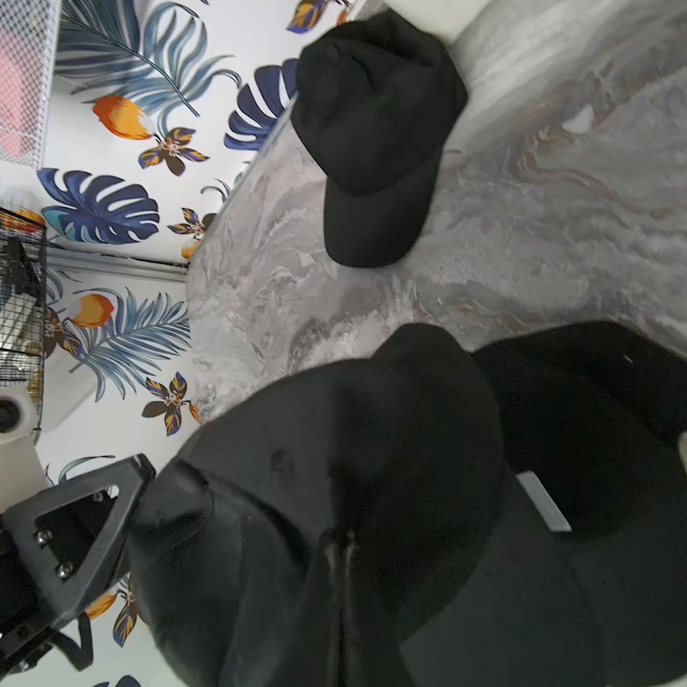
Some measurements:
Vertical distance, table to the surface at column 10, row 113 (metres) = 0.331
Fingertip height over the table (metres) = 0.260
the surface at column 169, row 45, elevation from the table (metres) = 0.174
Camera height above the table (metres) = 0.326
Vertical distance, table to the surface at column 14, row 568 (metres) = 0.313
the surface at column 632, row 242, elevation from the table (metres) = 0.000
